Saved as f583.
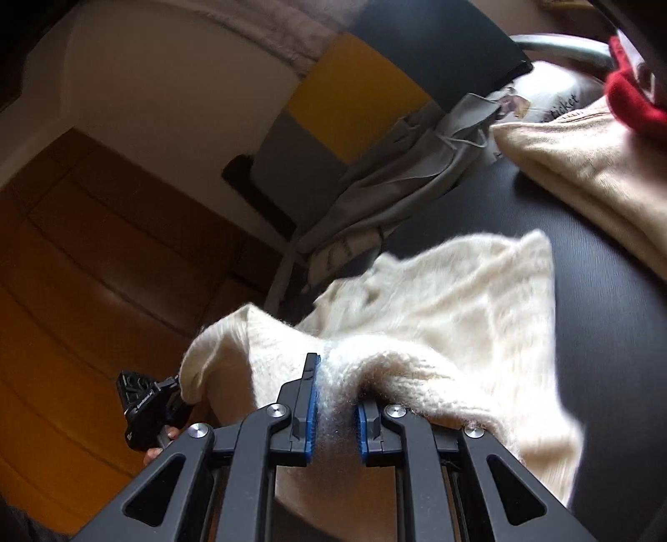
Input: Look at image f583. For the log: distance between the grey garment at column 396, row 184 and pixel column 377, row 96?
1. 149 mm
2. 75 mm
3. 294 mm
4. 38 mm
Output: 3
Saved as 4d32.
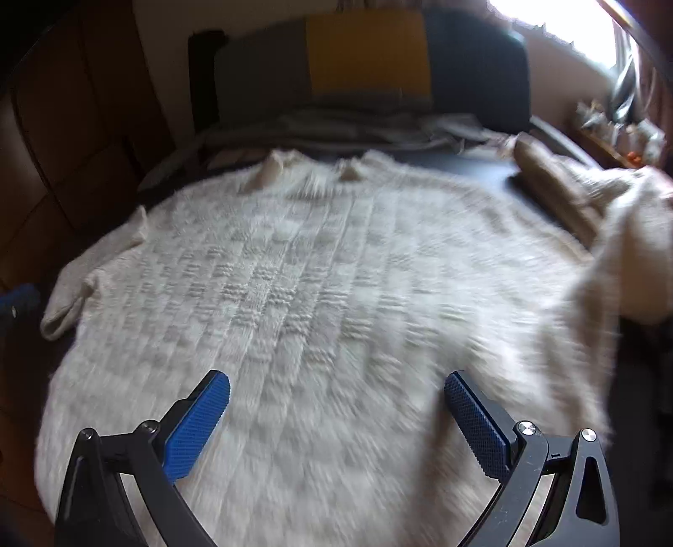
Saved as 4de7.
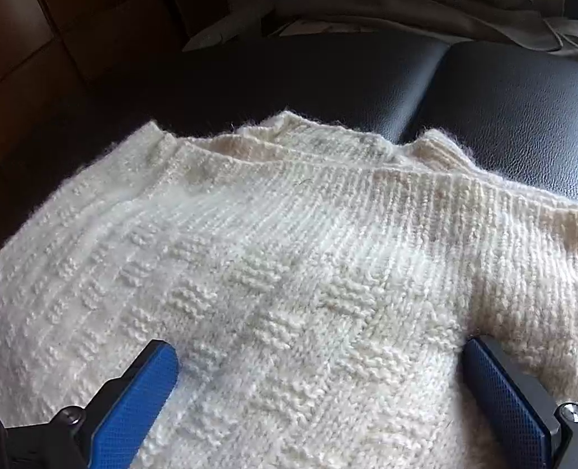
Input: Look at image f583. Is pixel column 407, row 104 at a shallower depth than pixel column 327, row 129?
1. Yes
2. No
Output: 1
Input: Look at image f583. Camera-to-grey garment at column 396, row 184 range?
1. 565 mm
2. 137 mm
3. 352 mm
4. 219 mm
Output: 1
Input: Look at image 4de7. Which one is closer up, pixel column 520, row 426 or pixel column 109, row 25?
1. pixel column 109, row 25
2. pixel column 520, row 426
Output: 2
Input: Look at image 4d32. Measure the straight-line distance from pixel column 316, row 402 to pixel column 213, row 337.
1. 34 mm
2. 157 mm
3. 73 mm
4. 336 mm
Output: 3
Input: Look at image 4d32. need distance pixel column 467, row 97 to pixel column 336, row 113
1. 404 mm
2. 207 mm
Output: 1
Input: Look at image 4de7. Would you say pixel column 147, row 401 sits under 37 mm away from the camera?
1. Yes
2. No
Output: 2
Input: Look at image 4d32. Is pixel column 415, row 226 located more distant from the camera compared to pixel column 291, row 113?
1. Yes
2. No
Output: 2
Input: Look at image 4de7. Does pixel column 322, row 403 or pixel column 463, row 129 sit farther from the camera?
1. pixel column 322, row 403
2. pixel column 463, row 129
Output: 2
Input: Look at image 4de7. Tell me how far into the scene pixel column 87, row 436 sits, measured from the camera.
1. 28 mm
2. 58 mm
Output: 2
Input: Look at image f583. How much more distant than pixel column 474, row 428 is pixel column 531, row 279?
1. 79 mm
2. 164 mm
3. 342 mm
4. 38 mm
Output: 1
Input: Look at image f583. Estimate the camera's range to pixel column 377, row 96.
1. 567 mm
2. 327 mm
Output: 1
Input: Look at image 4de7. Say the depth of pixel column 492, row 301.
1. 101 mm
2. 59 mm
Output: 1
